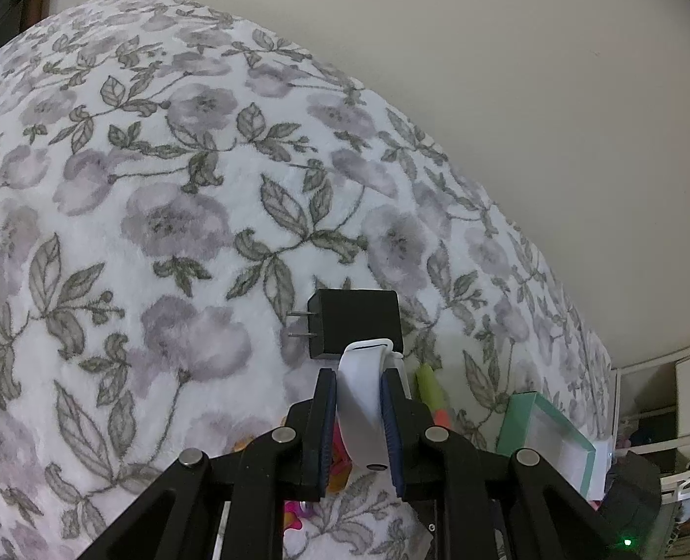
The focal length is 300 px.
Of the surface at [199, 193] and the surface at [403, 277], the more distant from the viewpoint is the surface at [403, 277].
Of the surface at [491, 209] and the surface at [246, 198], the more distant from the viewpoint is the surface at [491, 209].
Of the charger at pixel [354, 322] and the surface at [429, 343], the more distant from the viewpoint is the surface at [429, 343].
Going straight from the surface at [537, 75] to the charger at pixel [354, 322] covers 14 inches.
